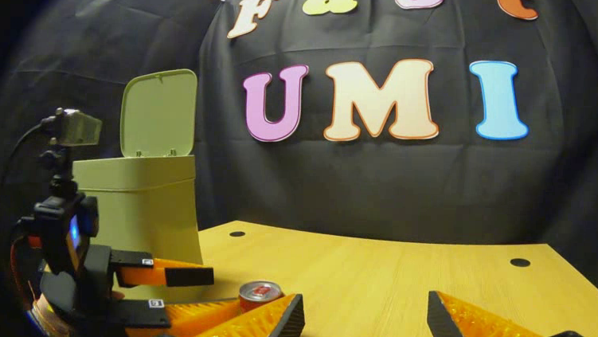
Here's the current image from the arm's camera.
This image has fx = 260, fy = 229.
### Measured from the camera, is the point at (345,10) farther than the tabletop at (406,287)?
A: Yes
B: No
A

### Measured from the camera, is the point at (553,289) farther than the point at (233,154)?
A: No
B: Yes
A

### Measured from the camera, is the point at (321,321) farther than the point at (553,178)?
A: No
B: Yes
A

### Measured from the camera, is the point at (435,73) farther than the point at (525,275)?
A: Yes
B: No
A

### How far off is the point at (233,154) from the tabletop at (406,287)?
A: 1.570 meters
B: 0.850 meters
B

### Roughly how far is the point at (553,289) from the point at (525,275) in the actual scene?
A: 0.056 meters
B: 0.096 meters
B

